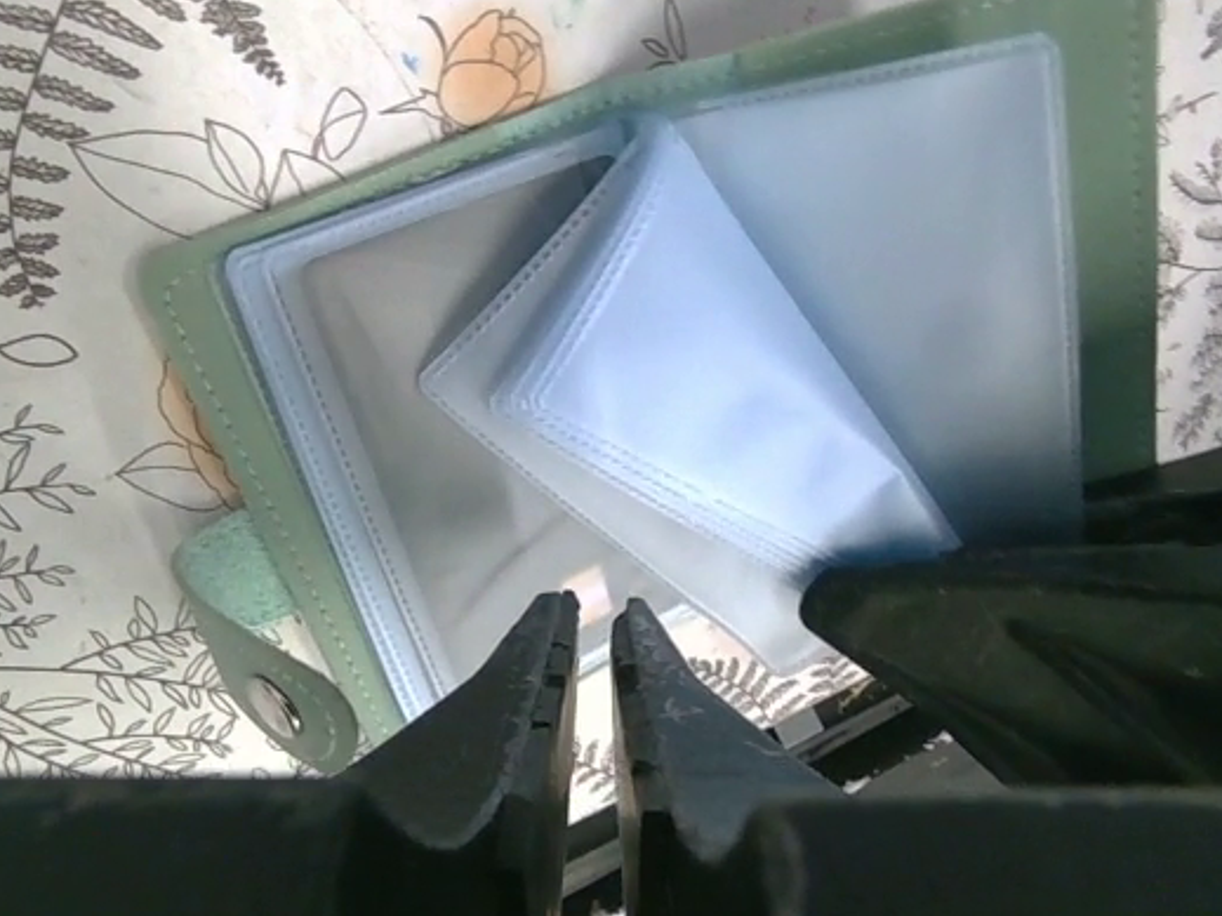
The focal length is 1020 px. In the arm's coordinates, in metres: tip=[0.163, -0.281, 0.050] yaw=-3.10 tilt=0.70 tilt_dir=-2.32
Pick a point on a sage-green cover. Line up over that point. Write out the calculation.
Sage-green cover: at (1110, 151)
Spot straight below the gripper: (478, 519)
Offset right in the image ≈ 0.085 m
Offset up in the image ≈ 0.063 m
Image right, in the arm's axes = (cos(yaw), sin(yaw)) = (cos(-3.10), sin(-3.10)) = (-0.999, -0.042)
Image up, in the arm's axes = (-sin(yaw), cos(yaw)) = (0.042, -0.999)
Move = offset right × image right + offset up × image up = 0.085 × (-0.999, -0.042) + 0.063 × (0.042, -0.999) = (-0.082, -0.067) m
New position = tip + move = (0.163, -0.281) + (-0.082, -0.067) = (0.081, -0.348) m
Length of the move = √((-0.082)² + (-0.067)²) = 0.106 m
Already lined up (within 0.02 m)? 0.106 ≥ 0.02, so no
